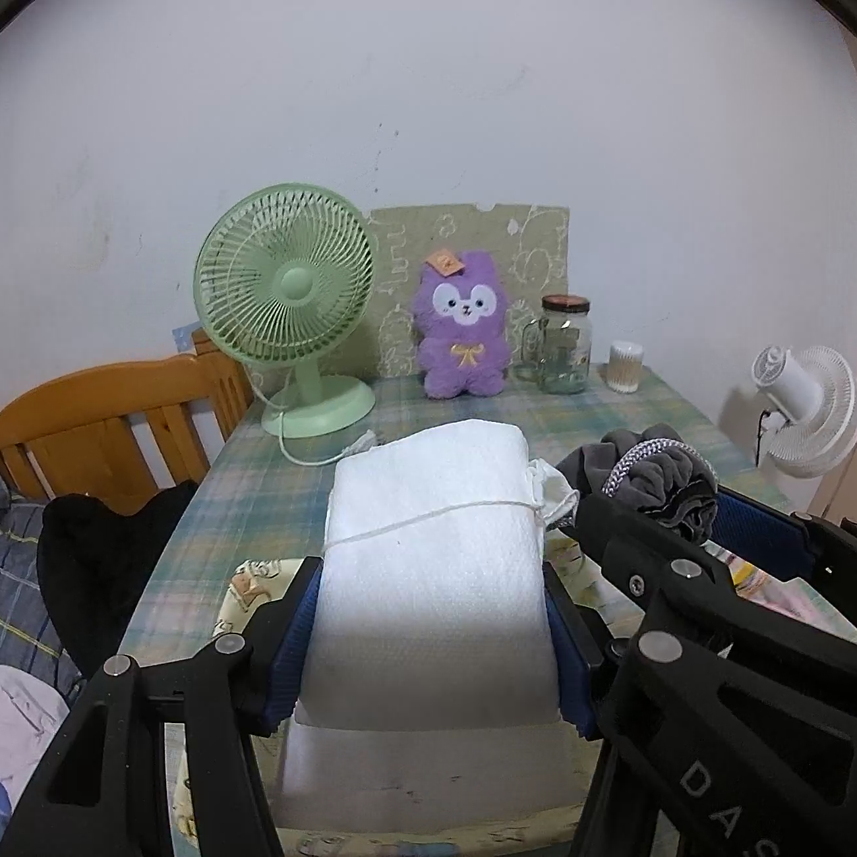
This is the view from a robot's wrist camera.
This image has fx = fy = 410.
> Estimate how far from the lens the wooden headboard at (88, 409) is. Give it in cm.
62 cm
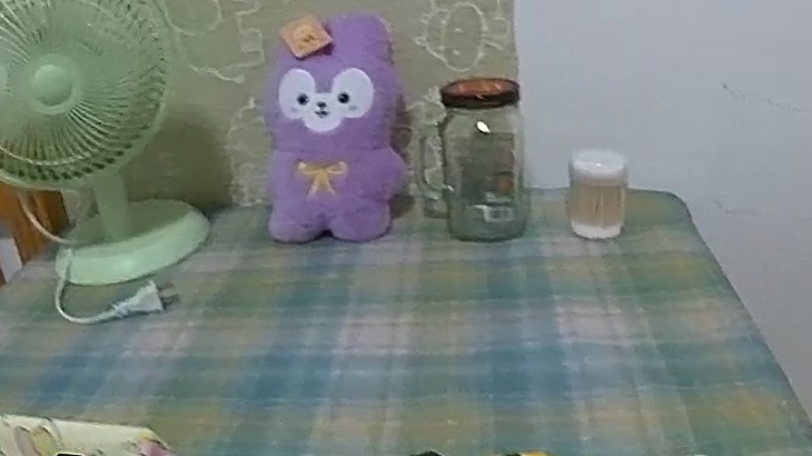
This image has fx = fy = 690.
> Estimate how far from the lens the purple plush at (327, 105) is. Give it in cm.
63 cm
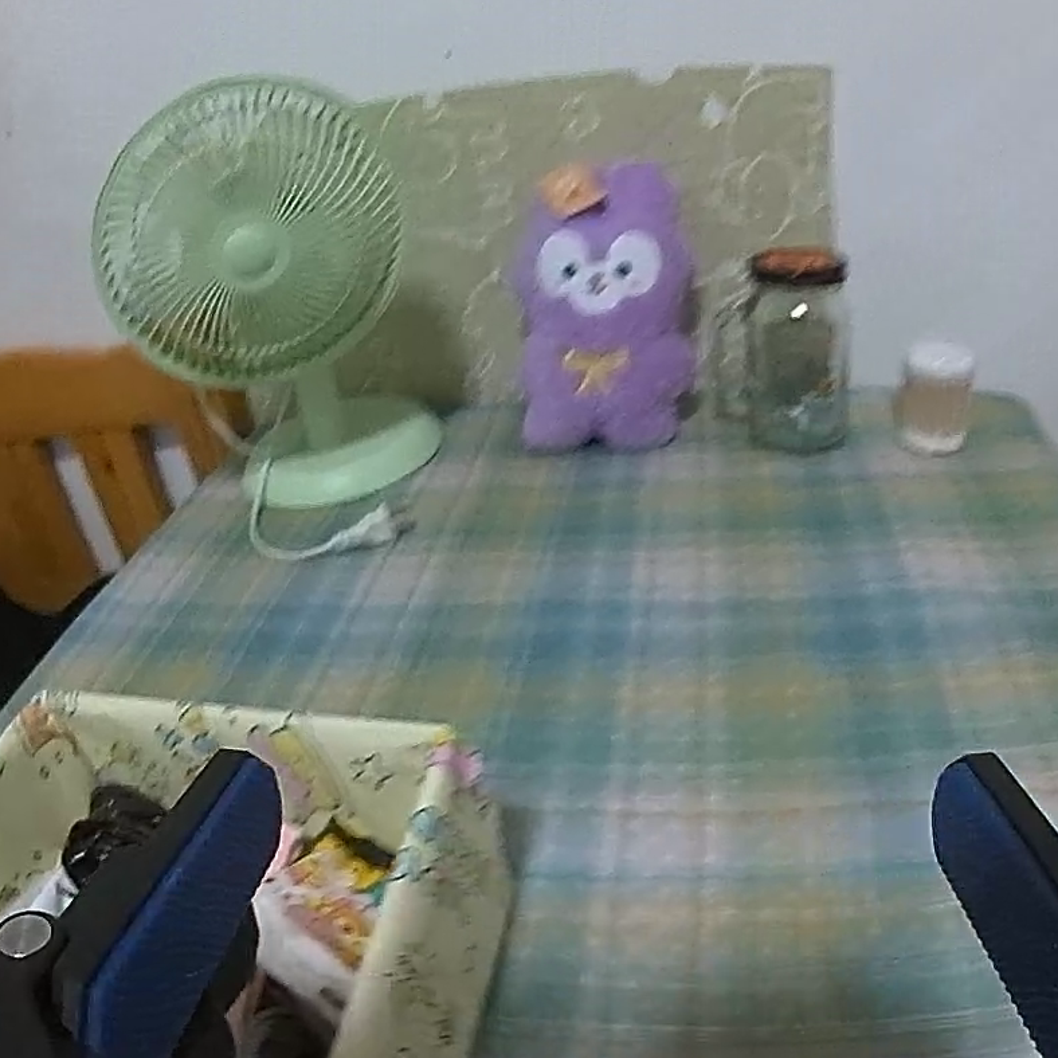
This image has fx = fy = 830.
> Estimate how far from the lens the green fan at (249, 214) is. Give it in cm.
46 cm
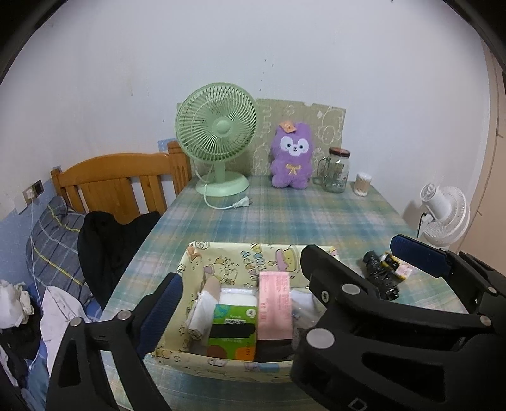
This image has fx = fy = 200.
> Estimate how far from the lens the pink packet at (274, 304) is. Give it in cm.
22 cm
